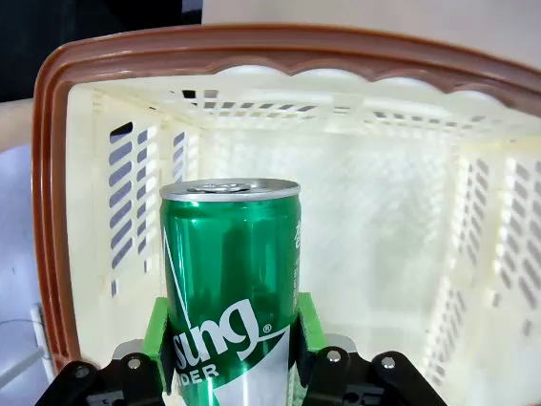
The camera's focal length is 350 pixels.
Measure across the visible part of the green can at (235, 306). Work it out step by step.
Physical size ≈ 4.6 cm
Opposite edges: (169, 306), (296, 306)
Size in pixels = 296 - 169 = 127 px
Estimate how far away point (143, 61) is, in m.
0.107
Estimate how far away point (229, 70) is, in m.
0.104
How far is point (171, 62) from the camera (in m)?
0.105
